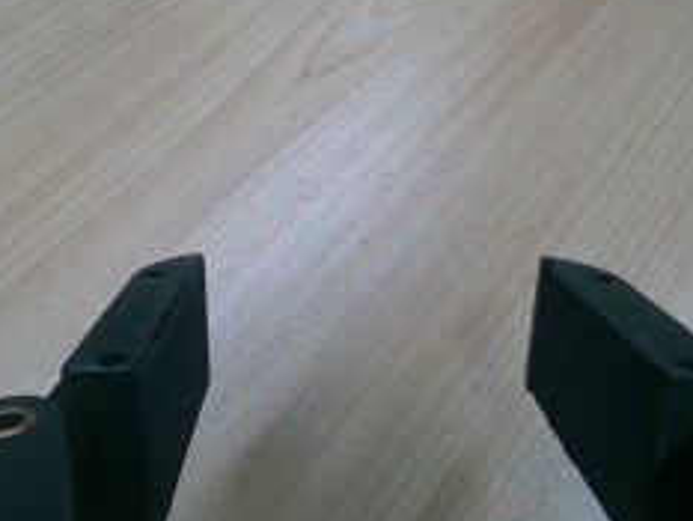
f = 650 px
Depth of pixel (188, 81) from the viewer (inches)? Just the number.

6.5

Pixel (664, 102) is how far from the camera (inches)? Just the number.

6.7

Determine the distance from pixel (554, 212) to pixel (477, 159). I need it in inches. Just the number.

0.9

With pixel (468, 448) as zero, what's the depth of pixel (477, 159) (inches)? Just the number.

1.4

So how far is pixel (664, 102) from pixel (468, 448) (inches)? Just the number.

4.2

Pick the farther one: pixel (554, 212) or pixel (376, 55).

pixel (376, 55)

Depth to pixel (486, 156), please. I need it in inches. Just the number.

6.2

